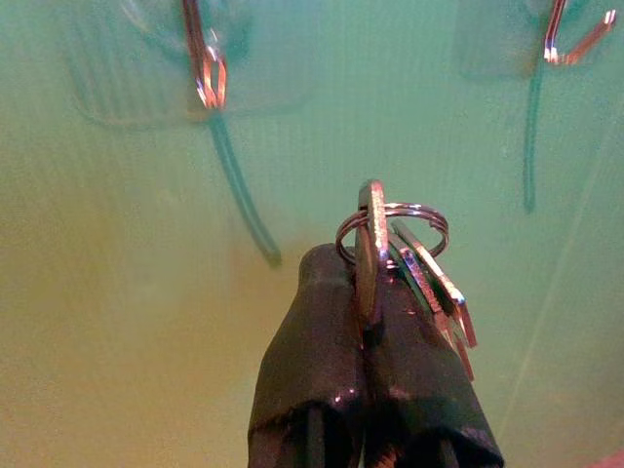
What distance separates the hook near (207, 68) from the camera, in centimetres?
Around 9.0 centimetres.

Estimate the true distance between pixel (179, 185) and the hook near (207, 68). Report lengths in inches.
I get 1.2 inches.

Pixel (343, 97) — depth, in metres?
I'd say 0.108 metres.

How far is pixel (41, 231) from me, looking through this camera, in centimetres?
Somewhere near 9.7 centimetres.

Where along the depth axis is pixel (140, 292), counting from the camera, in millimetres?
About 115 millimetres from the camera.

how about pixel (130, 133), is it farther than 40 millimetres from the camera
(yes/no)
Yes.

